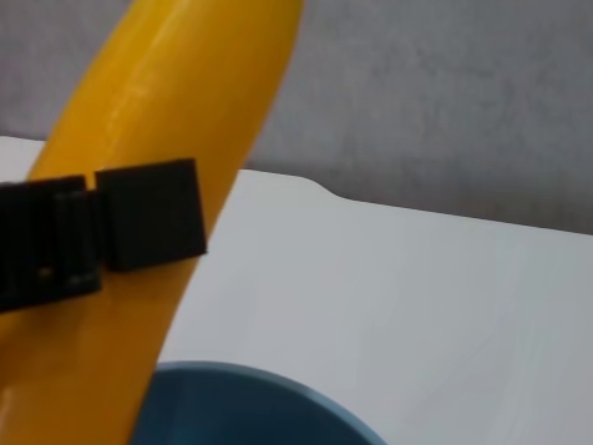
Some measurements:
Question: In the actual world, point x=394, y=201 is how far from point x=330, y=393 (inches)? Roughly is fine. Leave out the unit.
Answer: 9

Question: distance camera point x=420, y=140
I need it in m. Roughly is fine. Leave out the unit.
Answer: 0.56

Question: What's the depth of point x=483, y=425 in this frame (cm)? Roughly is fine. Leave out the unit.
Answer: 37

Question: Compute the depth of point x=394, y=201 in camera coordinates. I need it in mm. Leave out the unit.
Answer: 600

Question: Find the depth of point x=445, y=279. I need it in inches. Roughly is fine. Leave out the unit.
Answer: 19

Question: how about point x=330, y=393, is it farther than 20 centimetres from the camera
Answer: yes

